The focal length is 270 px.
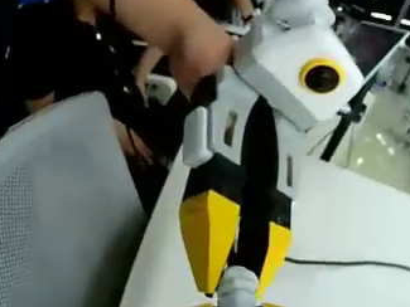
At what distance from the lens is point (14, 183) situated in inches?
7.99

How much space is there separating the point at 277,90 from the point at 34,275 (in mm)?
272

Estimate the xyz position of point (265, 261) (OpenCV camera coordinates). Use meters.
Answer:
(0.034, 0.060, 0.138)

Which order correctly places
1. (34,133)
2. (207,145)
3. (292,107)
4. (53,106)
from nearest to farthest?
(207,145), (292,107), (34,133), (53,106)

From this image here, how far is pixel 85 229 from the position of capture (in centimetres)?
28.3

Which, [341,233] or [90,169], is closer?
[90,169]

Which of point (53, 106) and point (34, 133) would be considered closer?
point (34, 133)

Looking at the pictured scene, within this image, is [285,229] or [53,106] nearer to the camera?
[285,229]

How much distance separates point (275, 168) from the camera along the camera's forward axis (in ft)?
0.541

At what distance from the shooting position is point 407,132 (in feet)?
11.281

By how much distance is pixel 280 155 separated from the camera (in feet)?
0.553

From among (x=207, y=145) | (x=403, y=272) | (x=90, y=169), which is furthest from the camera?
(x=403, y=272)

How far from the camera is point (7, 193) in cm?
19.6

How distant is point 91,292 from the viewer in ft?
0.833

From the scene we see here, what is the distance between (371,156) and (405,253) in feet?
9.026

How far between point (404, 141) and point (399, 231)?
13.609ft

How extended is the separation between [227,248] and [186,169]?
33.7 cm

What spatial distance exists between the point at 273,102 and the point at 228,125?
0.040m

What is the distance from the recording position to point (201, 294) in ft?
0.917

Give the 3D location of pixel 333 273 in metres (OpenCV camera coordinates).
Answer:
(0.195, 0.182, 0.342)

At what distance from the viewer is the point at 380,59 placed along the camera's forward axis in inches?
18.07

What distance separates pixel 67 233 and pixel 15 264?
7.6 cm

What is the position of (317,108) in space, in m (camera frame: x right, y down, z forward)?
(0.074, -0.031, 0.165)
